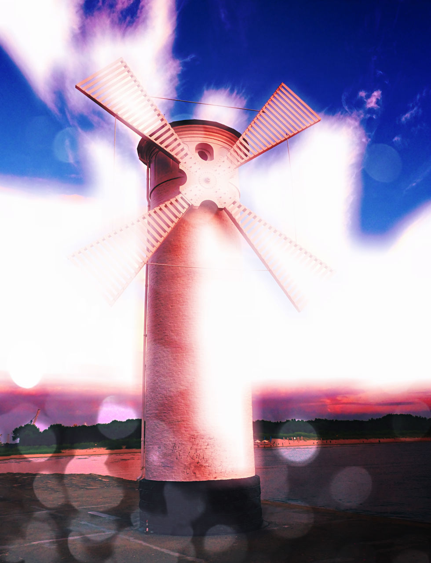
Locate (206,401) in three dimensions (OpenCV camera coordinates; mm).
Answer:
(-158, 2221, 7641)

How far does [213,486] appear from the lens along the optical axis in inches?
286

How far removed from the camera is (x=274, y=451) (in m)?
69.2

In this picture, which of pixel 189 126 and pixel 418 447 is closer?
pixel 189 126

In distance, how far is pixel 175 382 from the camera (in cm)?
772

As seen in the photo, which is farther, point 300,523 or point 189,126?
point 189,126

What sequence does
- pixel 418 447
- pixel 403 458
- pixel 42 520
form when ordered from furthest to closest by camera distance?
pixel 418 447 > pixel 403 458 > pixel 42 520

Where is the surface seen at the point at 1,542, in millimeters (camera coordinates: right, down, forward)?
(-3725, 4544, 7203)

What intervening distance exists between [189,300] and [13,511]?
7.23 metres

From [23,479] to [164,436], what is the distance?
14136 mm

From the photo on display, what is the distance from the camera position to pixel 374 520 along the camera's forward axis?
7789 millimetres

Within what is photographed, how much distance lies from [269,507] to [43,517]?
5.12 meters

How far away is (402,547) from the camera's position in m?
6.13

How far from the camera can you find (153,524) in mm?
7324

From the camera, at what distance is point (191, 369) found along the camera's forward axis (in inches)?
304

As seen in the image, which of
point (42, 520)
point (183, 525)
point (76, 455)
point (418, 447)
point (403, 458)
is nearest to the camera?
point (183, 525)

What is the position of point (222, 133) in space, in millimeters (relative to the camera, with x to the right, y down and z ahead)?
(154, -3343, 9375)

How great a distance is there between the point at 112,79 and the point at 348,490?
18.3 m

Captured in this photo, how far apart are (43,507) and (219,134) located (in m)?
10.3

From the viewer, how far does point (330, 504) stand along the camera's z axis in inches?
552

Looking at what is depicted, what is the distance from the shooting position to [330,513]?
8.55 m

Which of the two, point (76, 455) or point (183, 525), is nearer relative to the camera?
point (183, 525)

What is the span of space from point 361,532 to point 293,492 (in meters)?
11.4
